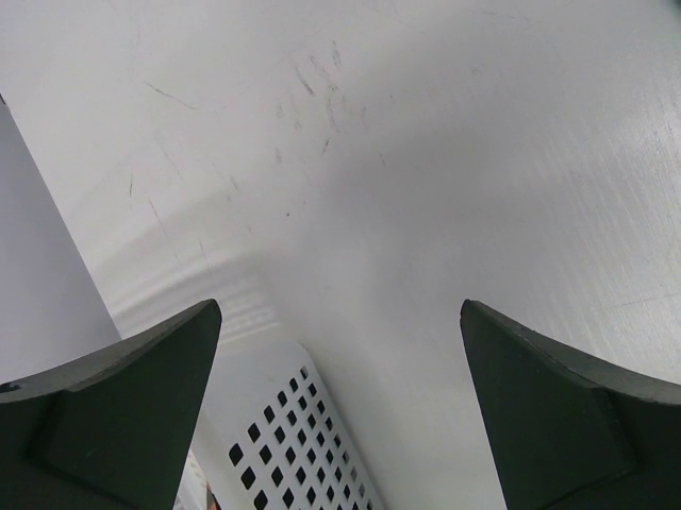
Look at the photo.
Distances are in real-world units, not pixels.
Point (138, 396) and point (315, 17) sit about 7 in from each other.
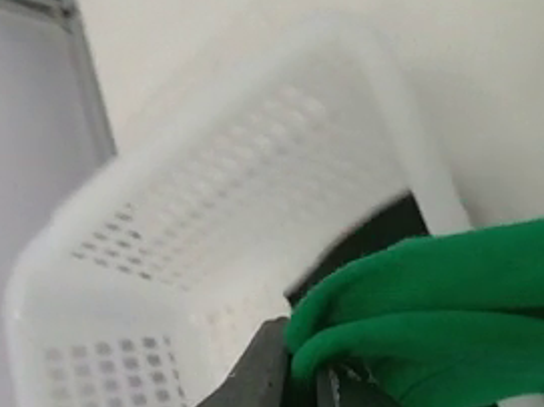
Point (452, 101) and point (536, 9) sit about 2 in from each other.
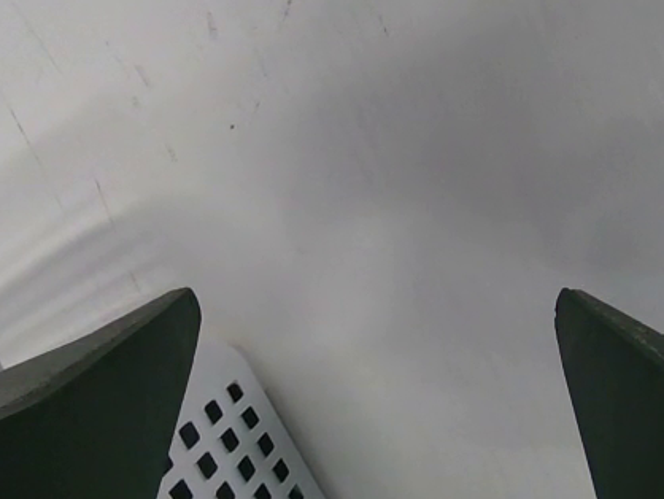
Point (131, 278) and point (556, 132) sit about 7 in from each other.
